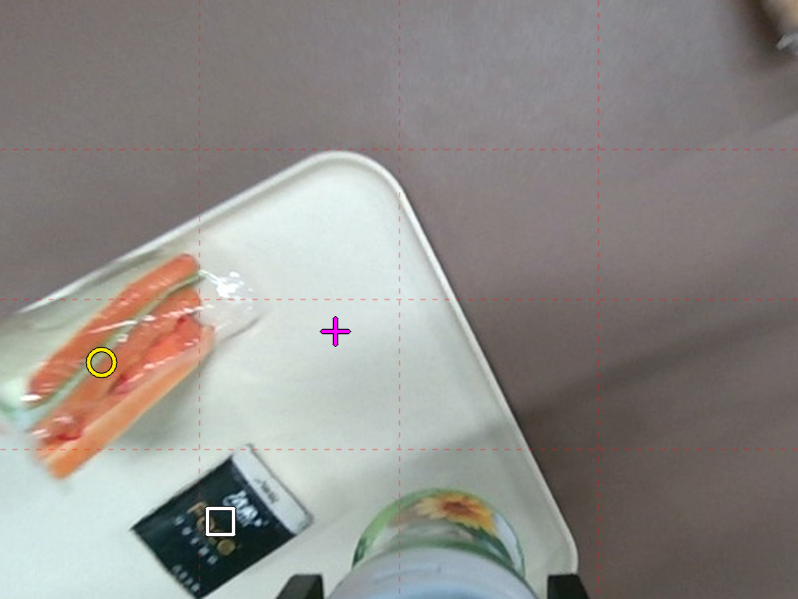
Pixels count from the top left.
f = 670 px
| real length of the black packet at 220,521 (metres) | 0.074 |
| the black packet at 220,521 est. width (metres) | 0.052 |
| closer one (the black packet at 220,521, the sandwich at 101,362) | sandwich |
